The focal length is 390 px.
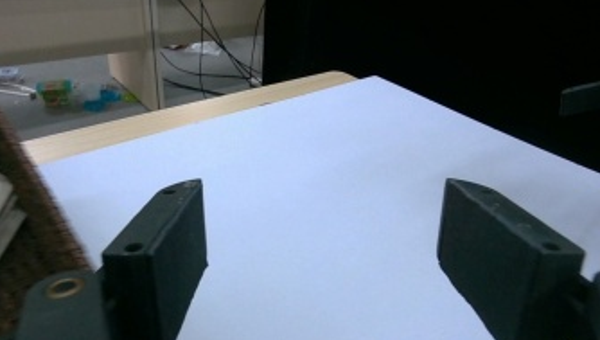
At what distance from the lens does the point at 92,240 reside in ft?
1.120

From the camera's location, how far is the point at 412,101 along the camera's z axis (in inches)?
27.49

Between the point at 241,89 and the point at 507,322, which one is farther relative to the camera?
the point at 241,89

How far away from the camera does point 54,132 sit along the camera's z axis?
1.662 m

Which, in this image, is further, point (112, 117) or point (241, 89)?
point (241, 89)

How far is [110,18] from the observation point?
1.560 m

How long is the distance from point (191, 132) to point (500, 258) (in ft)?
1.572

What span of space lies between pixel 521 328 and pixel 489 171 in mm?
501

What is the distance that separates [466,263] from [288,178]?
0.368 metres

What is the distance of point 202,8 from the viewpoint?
175.1cm

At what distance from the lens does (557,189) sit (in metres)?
0.508

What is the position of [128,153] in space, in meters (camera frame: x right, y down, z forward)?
(-0.205, -0.019, 0.460)

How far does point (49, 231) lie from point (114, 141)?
1.015 ft

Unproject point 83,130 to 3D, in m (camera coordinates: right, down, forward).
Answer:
(-0.299, -0.055, 0.531)

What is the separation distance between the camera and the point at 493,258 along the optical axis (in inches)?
3.20

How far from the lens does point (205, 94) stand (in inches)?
82.34

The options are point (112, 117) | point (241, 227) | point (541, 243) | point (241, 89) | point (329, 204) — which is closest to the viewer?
point (541, 243)

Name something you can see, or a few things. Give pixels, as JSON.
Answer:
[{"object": "basket", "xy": [47, 223]}]
